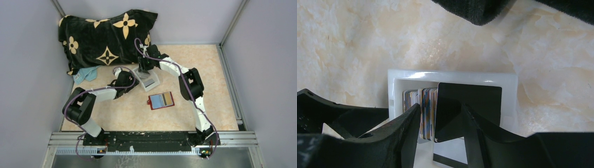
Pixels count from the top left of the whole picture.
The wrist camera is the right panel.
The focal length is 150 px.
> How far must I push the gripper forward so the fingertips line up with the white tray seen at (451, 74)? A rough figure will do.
about 0.02 meters
